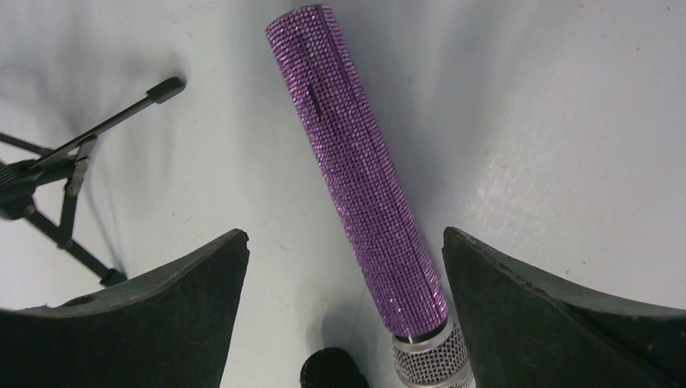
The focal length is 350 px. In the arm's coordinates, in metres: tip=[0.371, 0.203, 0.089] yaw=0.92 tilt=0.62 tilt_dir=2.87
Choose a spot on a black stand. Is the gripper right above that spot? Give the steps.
Black stand: pixel (27, 174)
Where the gripper would land: (363, 206)
Offset right in the image ≈ -0.210 m
Offset up in the image ≈ 0.008 m
Image right, in the arm's axes = (cos(yaw), sin(yaw)) = (cos(0.92), sin(0.92)) = (0.606, 0.796)
Image up, in the arm's axes = (-sin(yaw), cos(yaw)) = (-0.796, 0.606)
Move = offset right × image right + offset up × image up = -0.210 × (0.606, 0.796) + 0.008 × (-0.796, 0.606) = (-0.134, -0.162) m
Target = tip + move = (0.371, 0.203) + (-0.134, -0.162) = (0.237, 0.041) m
Length of the move = √((-0.134)² + (-0.162)²) = 0.210 m
Lined up (within 0.02 m)? 0.210 ≥ 0.02, so no
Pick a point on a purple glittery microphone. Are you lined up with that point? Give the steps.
Purple glittery microphone: pixel (303, 34)
Where the gripper would land: (363, 206)
Offset right in the image ≈ -0.029 m
Offset up in the image ≈ 0.085 m
Image right, in the arm's axes = (cos(yaw), sin(yaw)) = (cos(0.92), sin(0.92)) = (0.606, 0.796)
Image up, in the arm's axes = (-sin(yaw), cos(yaw)) = (-0.796, 0.606)
Move = offset right × image right + offset up × image up = -0.029 × (0.606, 0.796) + 0.085 × (-0.796, 0.606) = (-0.085, 0.028) m
Target = tip + move = (0.371, 0.203) + (-0.085, 0.028) = (0.286, 0.231) m
Length of the move = √((-0.085)² + 0.028²) = 0.089 m
Lined up (within 0.02 m)? 0.089 ≥ 0.02, so no
